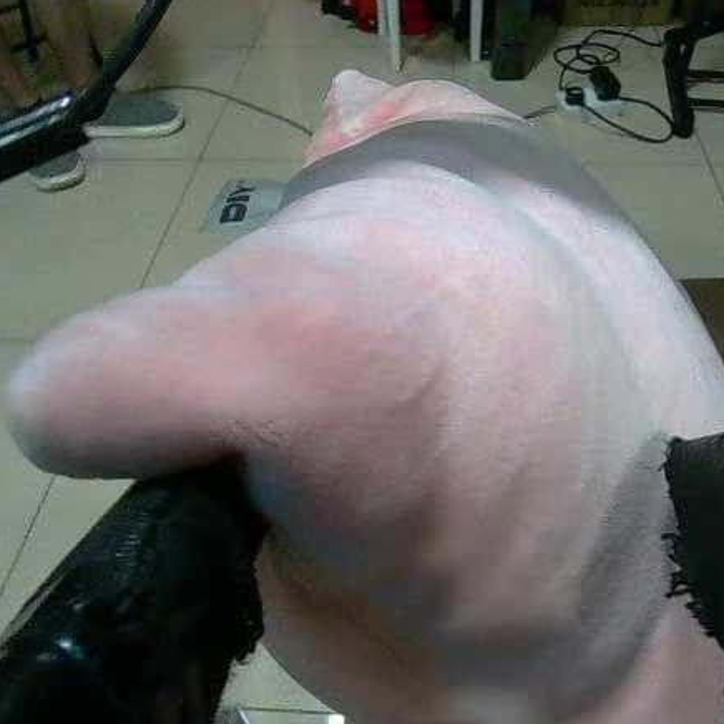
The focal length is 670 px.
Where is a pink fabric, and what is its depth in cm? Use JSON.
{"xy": [445, 369], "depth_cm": 8.0}
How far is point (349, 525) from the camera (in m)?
0.08
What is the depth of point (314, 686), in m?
0.13
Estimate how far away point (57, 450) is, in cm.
6.7
